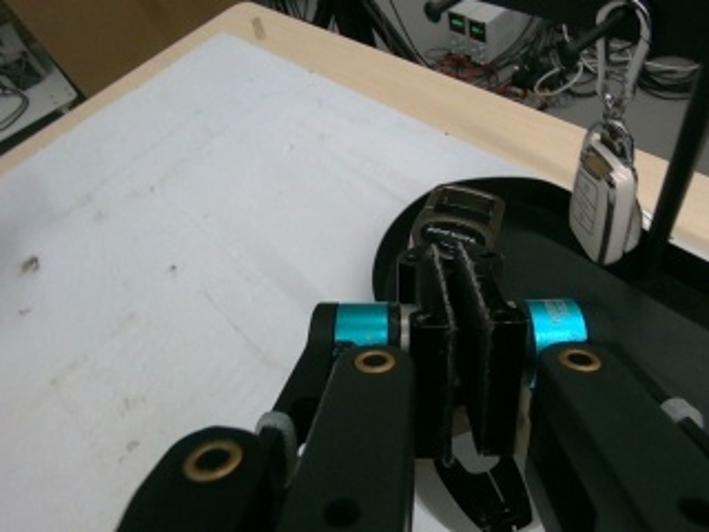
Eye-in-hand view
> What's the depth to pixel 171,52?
Estimated at 26.8 in.
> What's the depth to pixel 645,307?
Estimated at 11.2 in.
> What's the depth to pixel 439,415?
Estimated at 3.3 in.
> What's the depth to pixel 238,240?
Estimated at 16.3 in.
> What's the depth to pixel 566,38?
Estimated at 55.5 in.
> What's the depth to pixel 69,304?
Estimated at 16.7 in.
